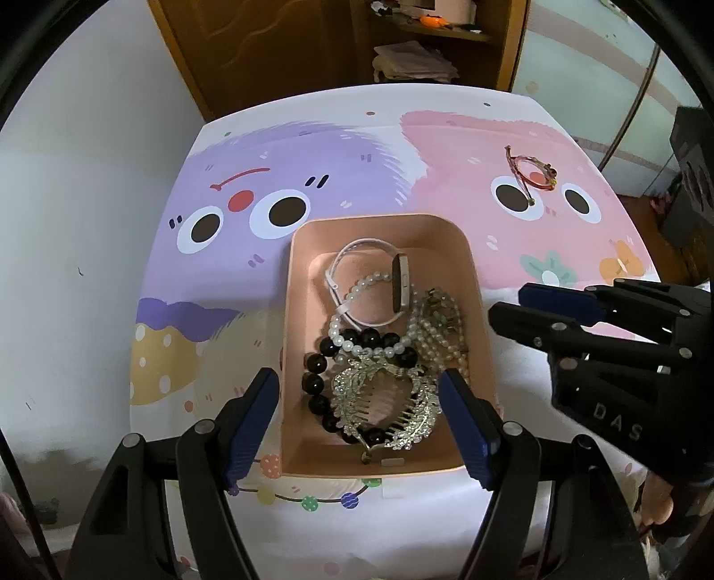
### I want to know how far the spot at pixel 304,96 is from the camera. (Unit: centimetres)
37.6 centimeters

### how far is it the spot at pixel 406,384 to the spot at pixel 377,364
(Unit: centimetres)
2.9 centimeters

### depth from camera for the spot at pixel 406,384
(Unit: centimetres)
19.1 centimeters

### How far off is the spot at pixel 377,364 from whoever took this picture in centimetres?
18.3 centimeters

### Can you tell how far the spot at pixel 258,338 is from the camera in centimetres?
21.9 centimeters

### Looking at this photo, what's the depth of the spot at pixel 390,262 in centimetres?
23.3 centimeters

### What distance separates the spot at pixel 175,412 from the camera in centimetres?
19.8 centimeters

